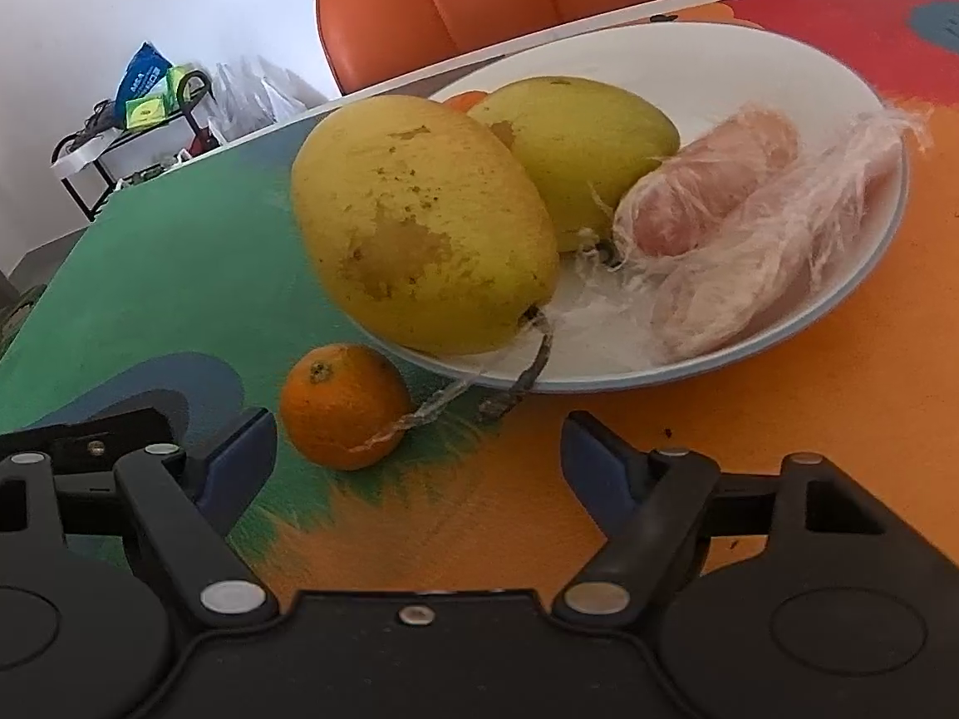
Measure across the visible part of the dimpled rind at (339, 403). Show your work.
Real span ≈ 3.8 cm
Edges: (297, 361), (390, 453)
Span in pixels = sqrt((390 - 297)^2 + (453 - 361)^2) = 131 px
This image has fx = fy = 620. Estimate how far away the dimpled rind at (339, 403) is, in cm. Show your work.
Distance = focal length * real span / span in pixels = 620 * 3.8 / 131 = 18.0 cm
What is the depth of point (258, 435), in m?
0.120
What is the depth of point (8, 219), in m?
2.344
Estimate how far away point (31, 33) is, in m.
1.785
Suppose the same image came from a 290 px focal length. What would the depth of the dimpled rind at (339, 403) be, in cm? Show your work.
Distance = focal length * real span / span in pixels = 290 * 3.8 / 131 = 8.4 cm
